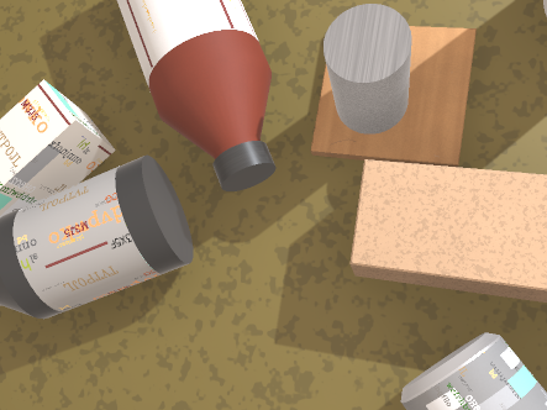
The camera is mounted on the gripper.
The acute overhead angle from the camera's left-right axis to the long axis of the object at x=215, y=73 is 68°.
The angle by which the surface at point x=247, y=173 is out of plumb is 1°.
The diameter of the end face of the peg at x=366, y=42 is 3.8 cm.
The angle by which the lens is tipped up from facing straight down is 18°.
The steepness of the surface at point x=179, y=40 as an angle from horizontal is 6°.
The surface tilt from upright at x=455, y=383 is 82°.
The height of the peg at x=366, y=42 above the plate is 6.5 cm.
